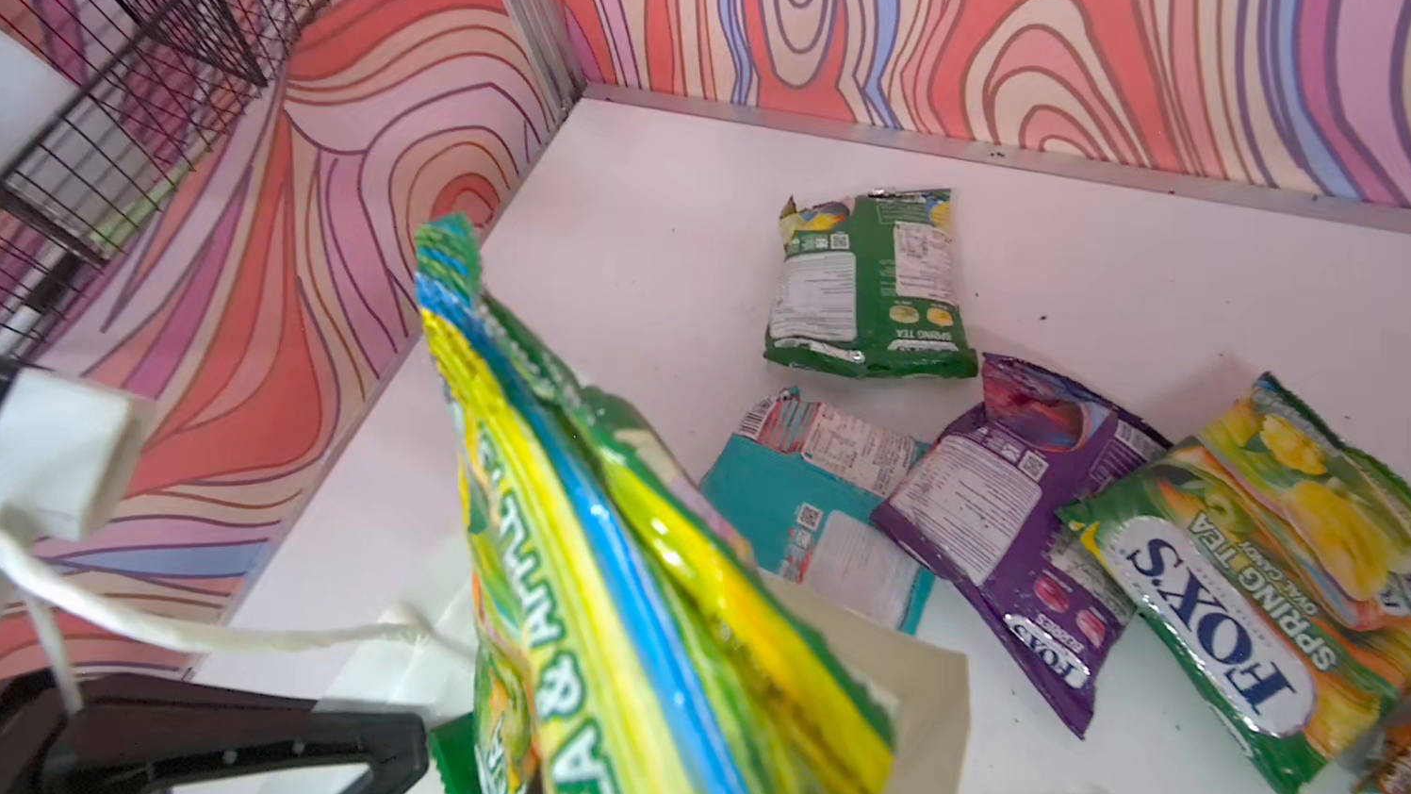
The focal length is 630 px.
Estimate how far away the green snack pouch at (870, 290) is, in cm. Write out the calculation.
Physical span ≈ 13.7 cm
Edge pixels: (870, 192), (870, 375)
Span in pixels = 375 − 192 = 183 px
Distance = focal length × physical span ÷ span in pixels = 630 × 13.7 ÷ 183 = 47.2 cm
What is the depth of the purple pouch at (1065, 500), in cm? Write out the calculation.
Physical span ≈ 14.1 cm
Edge pixels: (983, 616), (1128, 413)
Span in pixels = √((1128 − 983)² + (616 − 413)²) = 249 px
Distance = focal length × physical span ÷ span in pixels = 630 × 14.1 ÷ 249 = 35.7 cm
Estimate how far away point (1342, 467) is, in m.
0.315
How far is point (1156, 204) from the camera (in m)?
0.444
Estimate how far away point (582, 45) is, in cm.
68.0
